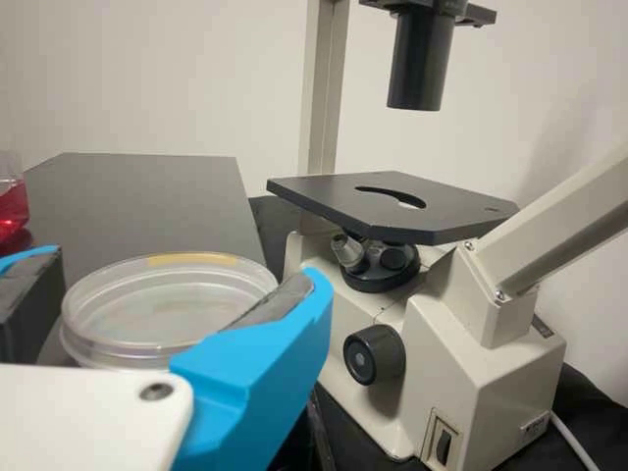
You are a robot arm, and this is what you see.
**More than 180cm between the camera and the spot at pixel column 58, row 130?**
no

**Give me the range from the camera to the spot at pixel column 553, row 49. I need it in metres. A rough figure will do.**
about 0.49m

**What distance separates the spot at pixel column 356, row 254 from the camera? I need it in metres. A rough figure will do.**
about 0.38m

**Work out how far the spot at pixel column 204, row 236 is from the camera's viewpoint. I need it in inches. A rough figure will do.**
about 13in

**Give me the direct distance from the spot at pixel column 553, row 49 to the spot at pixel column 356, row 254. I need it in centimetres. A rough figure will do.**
about 34cm

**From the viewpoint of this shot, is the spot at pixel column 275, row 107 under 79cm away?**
no

